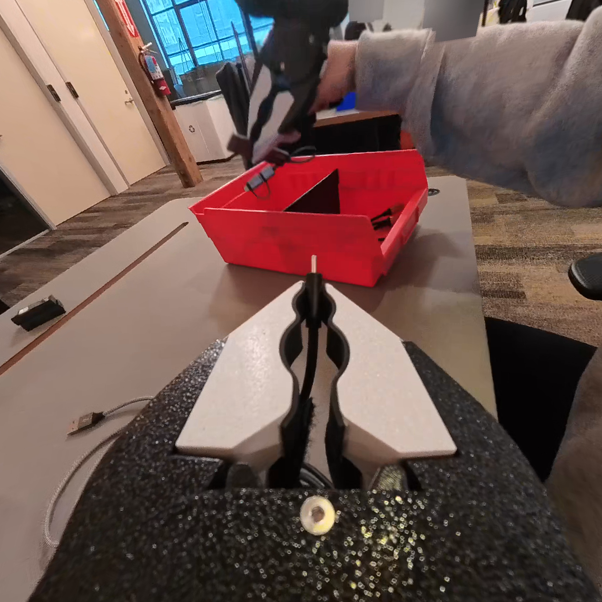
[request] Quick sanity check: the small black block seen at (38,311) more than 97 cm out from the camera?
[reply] No
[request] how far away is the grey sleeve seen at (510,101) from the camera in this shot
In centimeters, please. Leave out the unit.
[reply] 27.4
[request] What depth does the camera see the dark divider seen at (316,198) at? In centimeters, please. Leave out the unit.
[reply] 45.6
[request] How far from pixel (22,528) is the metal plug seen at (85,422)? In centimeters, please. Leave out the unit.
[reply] 8.7
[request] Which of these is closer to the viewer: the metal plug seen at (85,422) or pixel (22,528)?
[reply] pixel (22,528)
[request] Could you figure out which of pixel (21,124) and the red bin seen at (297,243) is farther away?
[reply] pixel (21,124)
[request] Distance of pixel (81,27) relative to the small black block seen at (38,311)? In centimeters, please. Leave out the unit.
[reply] 510.6
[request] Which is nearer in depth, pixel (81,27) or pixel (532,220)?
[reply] pixel (532,220)
